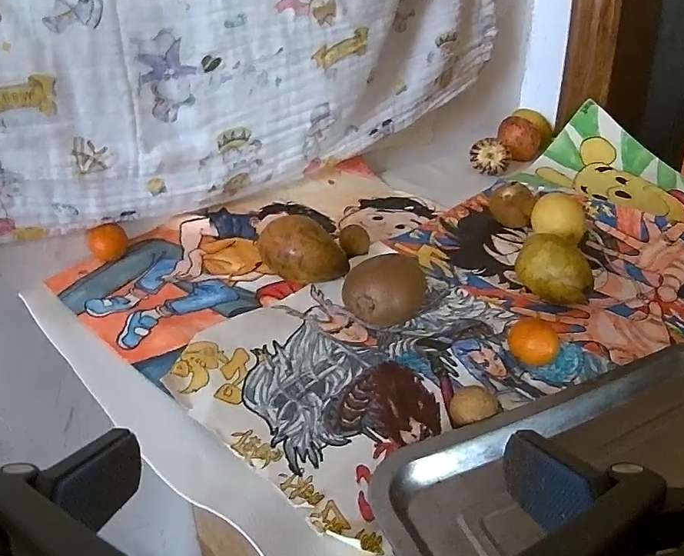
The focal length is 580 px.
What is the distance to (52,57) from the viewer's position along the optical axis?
0.345m

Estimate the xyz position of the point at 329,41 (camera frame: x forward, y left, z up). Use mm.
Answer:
(499, 11, 220)

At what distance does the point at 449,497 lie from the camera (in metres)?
0.282

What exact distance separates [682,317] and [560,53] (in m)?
0.494

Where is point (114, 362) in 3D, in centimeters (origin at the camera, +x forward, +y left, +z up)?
(35.6, 15.1, -5.6)

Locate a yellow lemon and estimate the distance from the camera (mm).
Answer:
(558,217), 518 mm

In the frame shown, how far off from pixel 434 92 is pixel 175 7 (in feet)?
1.142

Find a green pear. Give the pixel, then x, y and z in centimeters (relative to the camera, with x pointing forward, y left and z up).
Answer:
[552,267], at (43.0, -16.7, 0.9)

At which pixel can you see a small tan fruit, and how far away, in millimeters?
(473, 405), 320 millimeters

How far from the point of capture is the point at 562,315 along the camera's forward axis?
44.1cm

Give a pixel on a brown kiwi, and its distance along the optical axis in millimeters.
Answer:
(383, 290), 393 millimeters

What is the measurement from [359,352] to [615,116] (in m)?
0.670

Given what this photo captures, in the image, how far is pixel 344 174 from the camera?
62.5 cm

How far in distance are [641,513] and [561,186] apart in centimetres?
67.6

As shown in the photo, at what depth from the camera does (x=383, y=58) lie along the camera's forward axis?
58.3 cm

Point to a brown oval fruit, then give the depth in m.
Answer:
(300,249), 0.429 m

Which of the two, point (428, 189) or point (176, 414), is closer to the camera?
point (176, 414)

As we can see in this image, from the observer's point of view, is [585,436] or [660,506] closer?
[660,506]

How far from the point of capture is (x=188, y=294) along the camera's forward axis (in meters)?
0.425

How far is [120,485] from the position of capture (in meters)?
0.116

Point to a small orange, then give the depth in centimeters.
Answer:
(107, 240), 44.5 centimeters

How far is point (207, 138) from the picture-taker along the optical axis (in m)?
0.455

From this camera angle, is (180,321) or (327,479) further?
(180,321)
